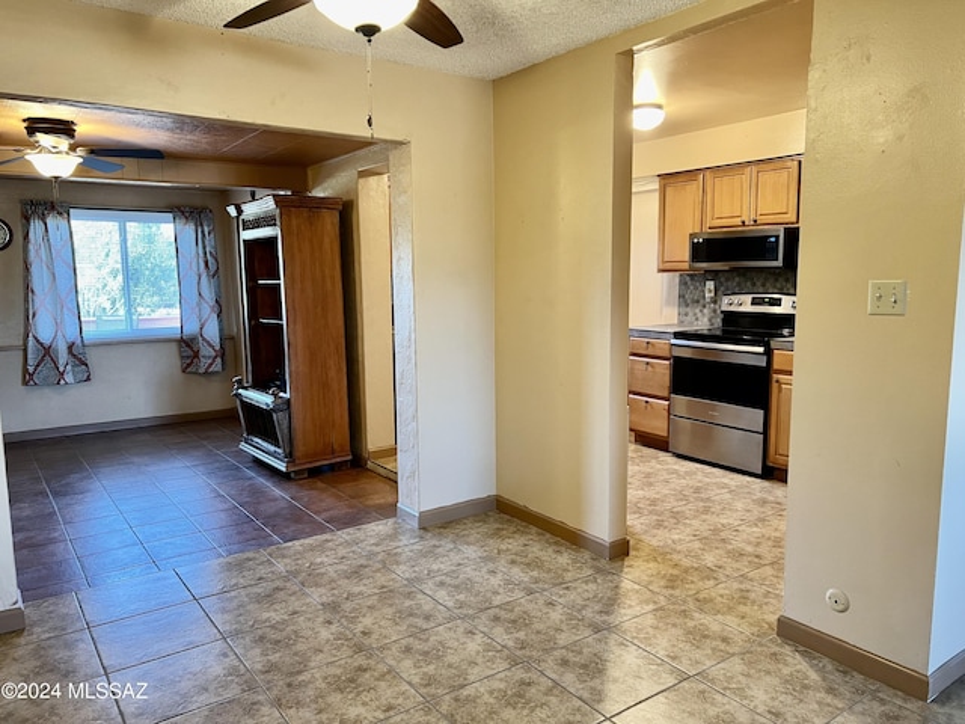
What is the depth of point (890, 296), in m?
2.12
